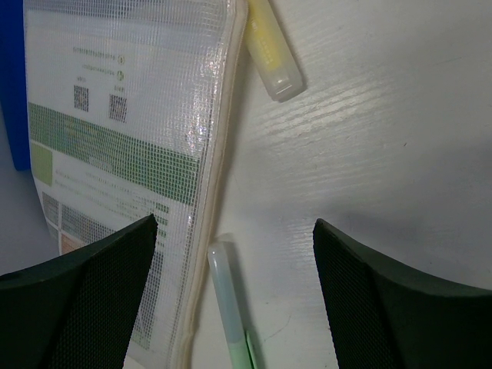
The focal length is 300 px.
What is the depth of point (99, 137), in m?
0.260
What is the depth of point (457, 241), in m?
0.167
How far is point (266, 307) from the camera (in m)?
0.226
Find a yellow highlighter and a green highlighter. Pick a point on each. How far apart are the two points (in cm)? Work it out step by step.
Yellow highlighter: at (272, 57), depth ≈ 18.5 cm
Green highlighter: at (238, 340), depth ≈ 22.3 cm
Offset across the image ≈ 19.5 cm
Depth offset = 22.3 - 18.5 = 3.8 cm
Total distance = √(offset across the image² + depth offset²) = √(19.5² + 3.8²) = 19.9 cm
